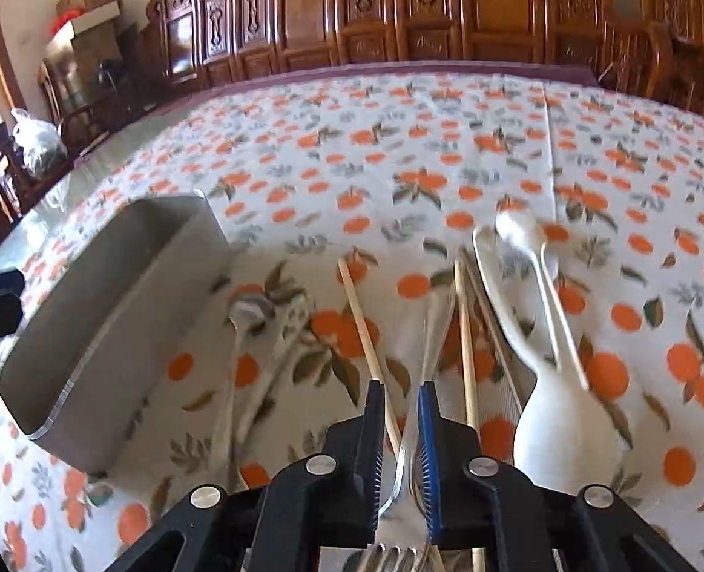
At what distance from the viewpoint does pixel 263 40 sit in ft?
4.10

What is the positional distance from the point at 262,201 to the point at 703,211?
0.41m

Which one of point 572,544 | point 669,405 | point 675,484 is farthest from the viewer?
point 669,405

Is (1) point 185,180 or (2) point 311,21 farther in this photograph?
(2) point 311,21

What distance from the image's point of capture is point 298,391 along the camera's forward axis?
0.19 meters

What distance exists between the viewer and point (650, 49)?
1.362 ft

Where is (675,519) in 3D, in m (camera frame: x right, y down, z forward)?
(0.141, 0.106, 0.093)

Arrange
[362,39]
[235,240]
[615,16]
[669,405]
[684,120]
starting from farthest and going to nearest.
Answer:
[362,39], [615,16], [684,120], [235,240], [669,405]

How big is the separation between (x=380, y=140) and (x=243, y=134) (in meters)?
0.23

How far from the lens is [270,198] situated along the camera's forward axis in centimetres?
33.7

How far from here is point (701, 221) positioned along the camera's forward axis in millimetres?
211

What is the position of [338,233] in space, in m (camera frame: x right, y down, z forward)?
(-0.010, -0.039, 0.278)

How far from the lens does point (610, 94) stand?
1.410ft

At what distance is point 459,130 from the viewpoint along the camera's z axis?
14.57 inches

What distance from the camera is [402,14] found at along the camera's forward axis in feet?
3.29

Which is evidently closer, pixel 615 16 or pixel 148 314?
pixel 148 314

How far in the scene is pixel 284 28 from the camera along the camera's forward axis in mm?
1190

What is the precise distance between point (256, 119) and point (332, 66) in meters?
0.88

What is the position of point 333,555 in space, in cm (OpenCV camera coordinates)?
(-1.2, 11.4, 12.9)

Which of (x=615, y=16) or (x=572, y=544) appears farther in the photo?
(x=615, y=16)

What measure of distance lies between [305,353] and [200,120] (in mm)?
623

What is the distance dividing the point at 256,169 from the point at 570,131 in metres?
0.35

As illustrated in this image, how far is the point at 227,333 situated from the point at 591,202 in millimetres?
288
